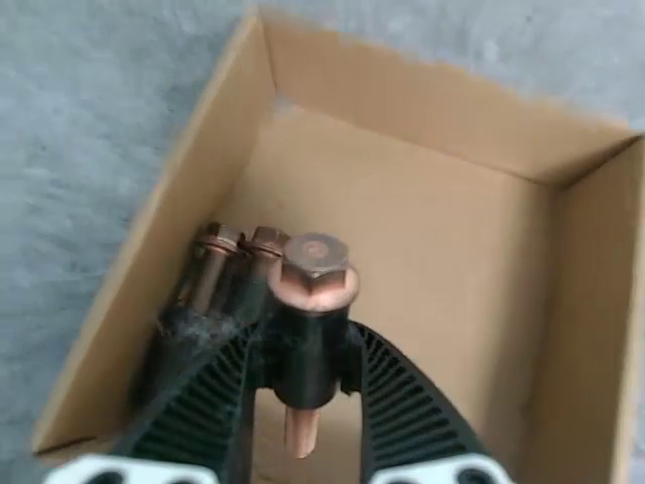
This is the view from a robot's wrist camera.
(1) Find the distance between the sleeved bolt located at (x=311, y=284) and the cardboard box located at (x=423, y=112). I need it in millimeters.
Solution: They're about 113 millimeters apart.
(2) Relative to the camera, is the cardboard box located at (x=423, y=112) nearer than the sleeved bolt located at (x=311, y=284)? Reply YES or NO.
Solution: NO
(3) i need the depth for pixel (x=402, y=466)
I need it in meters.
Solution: That's 0.078 meters.
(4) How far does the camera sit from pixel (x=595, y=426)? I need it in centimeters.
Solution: Close to 13.9 centimeters.
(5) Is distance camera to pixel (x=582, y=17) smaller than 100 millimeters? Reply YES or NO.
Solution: NO
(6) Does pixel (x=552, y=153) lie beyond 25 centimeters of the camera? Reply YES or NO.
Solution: NO
